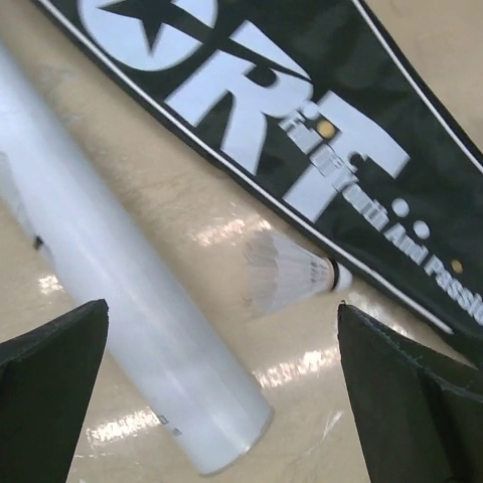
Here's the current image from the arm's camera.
What is the Euclidean distance from the gripper fingertips to the long white tube @ (203, 396)? [inches] 4.6
What is the Euclidean distance from the gripper fingertips to the white shuttlecock @ (287, 274)? [inches] 4.9
